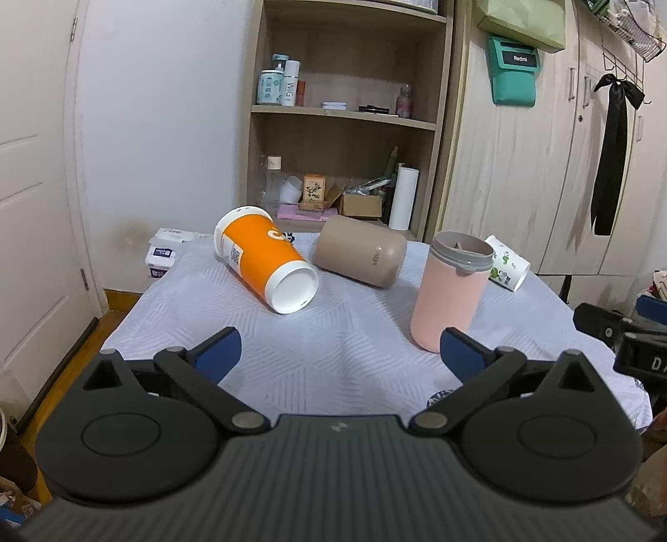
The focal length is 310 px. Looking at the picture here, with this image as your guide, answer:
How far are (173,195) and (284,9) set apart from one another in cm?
79.0

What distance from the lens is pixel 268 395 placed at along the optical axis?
0.736 ft

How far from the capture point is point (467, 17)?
0.53 meters

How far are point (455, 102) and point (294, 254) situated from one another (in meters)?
0.58

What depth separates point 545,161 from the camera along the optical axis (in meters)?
0.68

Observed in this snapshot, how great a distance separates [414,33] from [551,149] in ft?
1.67

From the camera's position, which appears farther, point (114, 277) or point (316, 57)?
point (114, 277)

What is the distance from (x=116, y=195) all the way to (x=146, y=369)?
1.32 m

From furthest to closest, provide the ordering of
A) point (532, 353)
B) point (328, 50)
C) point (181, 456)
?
point (328, 50) > point (532, 353) > point (181, 456)

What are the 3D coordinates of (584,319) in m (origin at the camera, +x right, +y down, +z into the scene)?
(0.157, 0.039, 0.149)

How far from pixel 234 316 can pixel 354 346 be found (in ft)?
0.42

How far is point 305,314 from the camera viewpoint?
0.33 meters

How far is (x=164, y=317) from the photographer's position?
29.0 centimetres

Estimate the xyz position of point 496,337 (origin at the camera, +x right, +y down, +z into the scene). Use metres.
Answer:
(0.183, 0.092, 0.318)

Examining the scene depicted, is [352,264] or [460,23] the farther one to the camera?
[460,23]

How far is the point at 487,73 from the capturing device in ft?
1.92

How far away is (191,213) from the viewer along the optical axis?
1109 millimetres

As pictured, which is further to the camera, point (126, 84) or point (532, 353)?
point (126, 84)

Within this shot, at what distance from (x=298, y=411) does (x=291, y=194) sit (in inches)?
31.29

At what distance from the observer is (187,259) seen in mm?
405

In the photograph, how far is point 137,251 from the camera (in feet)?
3.78

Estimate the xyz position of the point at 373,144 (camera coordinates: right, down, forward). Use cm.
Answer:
(11.9, -37.2, 97.0)

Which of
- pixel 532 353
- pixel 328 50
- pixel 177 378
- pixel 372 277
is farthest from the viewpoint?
pixel 328 50
